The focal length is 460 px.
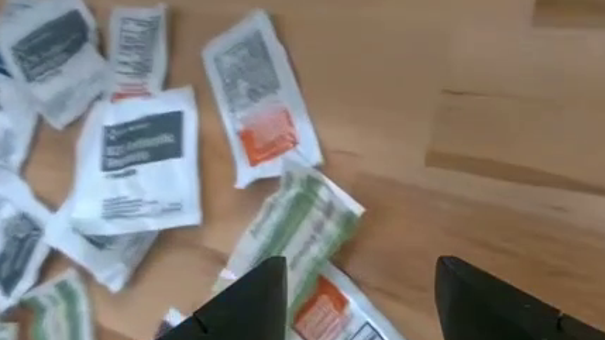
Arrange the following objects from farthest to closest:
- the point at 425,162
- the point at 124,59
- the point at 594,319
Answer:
the point at 124,59 > the point at 425,162 > the point at 594,319

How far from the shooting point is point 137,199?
7.09 inches

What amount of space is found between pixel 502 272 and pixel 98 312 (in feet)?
0.516

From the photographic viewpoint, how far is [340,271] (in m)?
0.147

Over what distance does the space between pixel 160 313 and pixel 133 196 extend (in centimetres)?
4.6

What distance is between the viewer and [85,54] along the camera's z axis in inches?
8.26

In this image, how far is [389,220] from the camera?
0.469 ft

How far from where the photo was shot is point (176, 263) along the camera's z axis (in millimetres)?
175

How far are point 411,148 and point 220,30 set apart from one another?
0.090 metres

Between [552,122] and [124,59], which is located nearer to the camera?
[552,122]

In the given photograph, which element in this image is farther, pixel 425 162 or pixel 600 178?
pixel 425 162

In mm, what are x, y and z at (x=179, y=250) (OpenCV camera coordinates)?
(-47, 31, 175)

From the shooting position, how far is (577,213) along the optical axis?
0.396 feet

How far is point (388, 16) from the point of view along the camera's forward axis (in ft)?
0.503

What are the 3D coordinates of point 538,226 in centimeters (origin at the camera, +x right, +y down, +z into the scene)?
(6.6, 1.6, 12.5)

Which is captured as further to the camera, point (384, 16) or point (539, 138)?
point (384, 16)

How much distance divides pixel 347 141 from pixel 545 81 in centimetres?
6.2

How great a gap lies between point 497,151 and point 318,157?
0.057 metres

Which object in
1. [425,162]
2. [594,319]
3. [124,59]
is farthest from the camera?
[124,59]

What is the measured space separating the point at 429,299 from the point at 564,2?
95 mm

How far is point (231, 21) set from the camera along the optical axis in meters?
0.181

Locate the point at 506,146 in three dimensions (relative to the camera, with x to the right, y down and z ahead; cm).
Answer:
(6.0, -0.7, 13.1)

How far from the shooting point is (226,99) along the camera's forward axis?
177 millimetres
